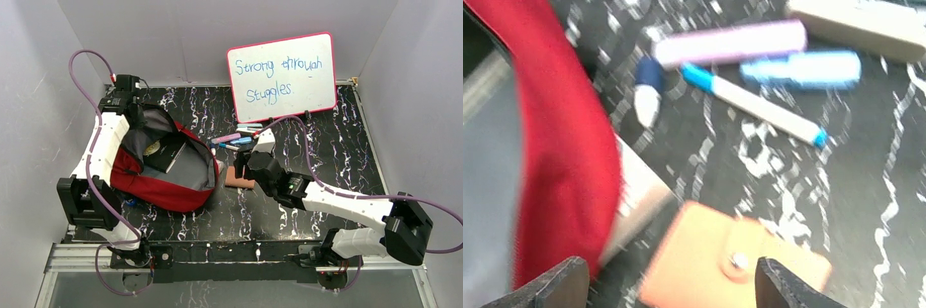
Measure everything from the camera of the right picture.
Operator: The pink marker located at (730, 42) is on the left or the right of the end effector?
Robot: The answer is right.
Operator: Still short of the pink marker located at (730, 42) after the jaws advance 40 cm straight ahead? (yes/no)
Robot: No.
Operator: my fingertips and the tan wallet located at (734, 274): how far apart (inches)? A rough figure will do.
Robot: The tan wallet located at (734, 274) is 5 in away.
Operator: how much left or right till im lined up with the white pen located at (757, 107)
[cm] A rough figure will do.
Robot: Should be 6 cm right.
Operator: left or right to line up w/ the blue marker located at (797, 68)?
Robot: Pretty sure it's right.
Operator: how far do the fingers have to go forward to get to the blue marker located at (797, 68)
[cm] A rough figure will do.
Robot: Estimated 20 cm.
